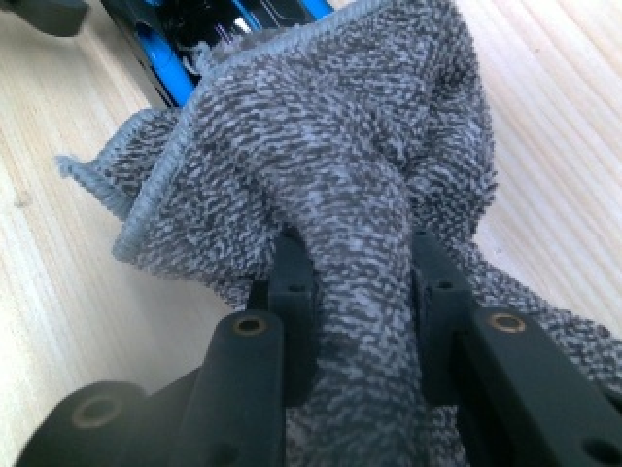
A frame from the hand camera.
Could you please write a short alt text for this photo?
A robot gripper holds a bunched grey cloth above a light wooden surface.
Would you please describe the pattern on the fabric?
Mottled, with light and dark flecks
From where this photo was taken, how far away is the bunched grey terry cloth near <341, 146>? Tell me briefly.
Depth: 0.08 m.
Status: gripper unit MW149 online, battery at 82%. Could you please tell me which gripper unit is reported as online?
Unit MW149
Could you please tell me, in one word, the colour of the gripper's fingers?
Black
